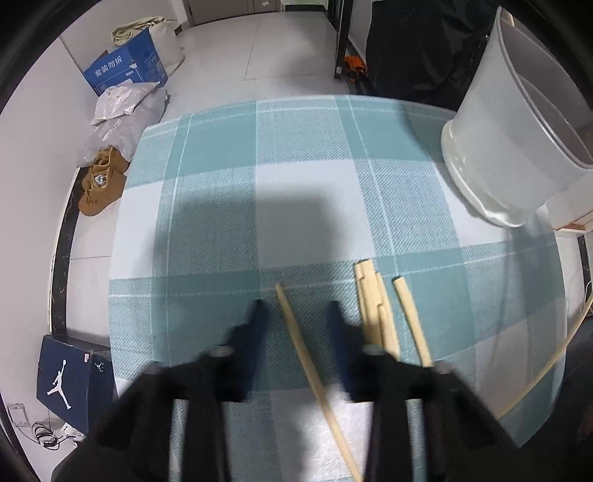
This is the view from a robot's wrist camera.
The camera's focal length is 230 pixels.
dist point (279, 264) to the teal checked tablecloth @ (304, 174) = 6.5 centimetres.
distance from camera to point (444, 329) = 11.9 centimetres.
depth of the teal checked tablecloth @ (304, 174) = 14.9 centimetres.
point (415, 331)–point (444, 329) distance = 2.4 centimetres.
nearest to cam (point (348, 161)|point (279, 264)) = Point (279, 264).
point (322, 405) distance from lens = 10.9 centimetres.
